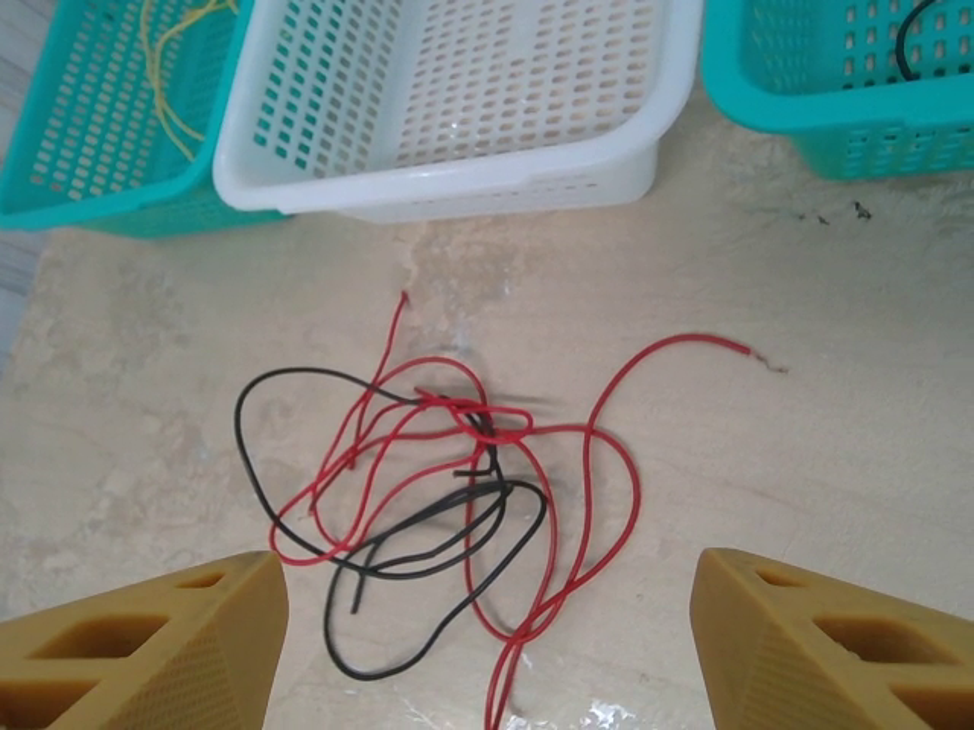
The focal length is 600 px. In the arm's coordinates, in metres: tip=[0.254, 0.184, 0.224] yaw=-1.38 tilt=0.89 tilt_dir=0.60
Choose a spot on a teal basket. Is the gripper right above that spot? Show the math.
Teal basket: at (802, 69)
Spot straight below the gripper: (696, 568)
Error right in the picture ~ 0.079 m
Error up in the picture ~ 0.228 m
Picture right, in the arm's axes = (cos(yaw), sin(yaw)) = (cos(-1.38), sin(-1.38)) = (0.190, -0.982)
Picture up, in the arm's axes = (-sin(yaw), cos(yaw)) = (0.982, 0.190)
Move = error right * picture right + error up * picture up = 0.079 * (0.190, -0.982) + 0.228 * (0.982, 0.190) = (0.239, -0.034) m
New position = tip + move = (0.254, 0.184) + (0.239, -0.034) = (0.493, 0.150) m
Length of the move = sqrt(0.239**2 + (-0.034)**2) = 0.241 m
Lined up (within 0.02 m)? 0.241 >= 0.02, so no
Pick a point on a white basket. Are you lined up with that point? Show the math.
White basket: at (376, 110)
Spot straight below the gripper: (696, 568)
Error right in the picture ~ -0.179 m
Error up in the picture ~ 0.304 m
Picture right, in the arm's axes = (cos(yaw), sin(yaw)) = (cos(-1.38), sin(-1.38)) = (0.190, -0.982)
Picture up, in the arm's axes = (-sin(yaw), cos(yaw)) = (0.982, 0.190)
Move = error right * picture right + error up * picture up = -0.179 * (0.190, -0.982) + 0.304 * (0.982, 0.190) = (0.265, 0.234) m
New position = tip + move = (0.254, 0.184) + (0.265, 0.234) = (0.519, 0.418) m
Length of the move = sqrt(0.265**2 + 0.234**2) = 0.354 m
Lined up (within 0.02 m)? 0.354 >= 0.02, so no
